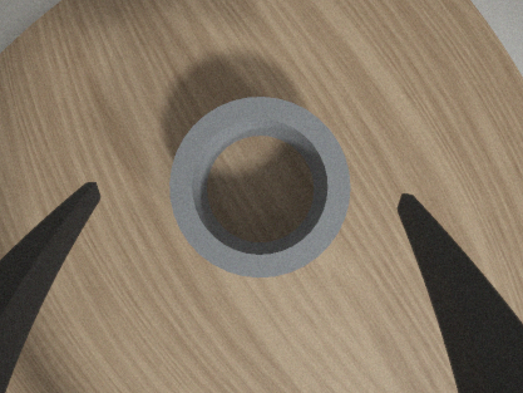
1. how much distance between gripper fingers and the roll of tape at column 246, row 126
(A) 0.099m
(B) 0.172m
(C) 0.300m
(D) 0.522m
A
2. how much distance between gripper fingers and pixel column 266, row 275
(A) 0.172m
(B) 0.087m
B
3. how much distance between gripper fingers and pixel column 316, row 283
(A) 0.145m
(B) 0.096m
A
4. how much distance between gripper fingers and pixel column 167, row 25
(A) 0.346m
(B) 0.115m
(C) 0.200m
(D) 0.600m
C
